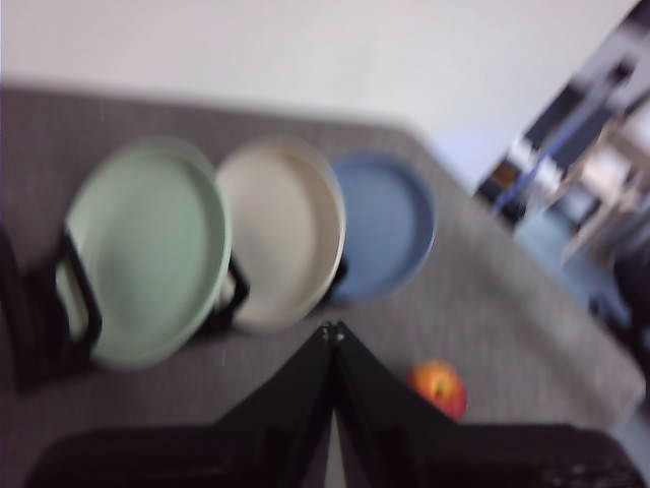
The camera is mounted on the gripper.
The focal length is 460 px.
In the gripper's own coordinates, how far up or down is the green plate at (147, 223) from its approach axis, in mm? It's 60 mm down.
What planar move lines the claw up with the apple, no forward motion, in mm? That's 113 mm right and 248 mm down.
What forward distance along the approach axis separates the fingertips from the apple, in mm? That'd be 315 mm.
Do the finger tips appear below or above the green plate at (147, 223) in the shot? In the shot, the finger tips are below the green plate at (147, 223).
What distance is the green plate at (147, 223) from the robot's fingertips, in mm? Distance is 346 mm.
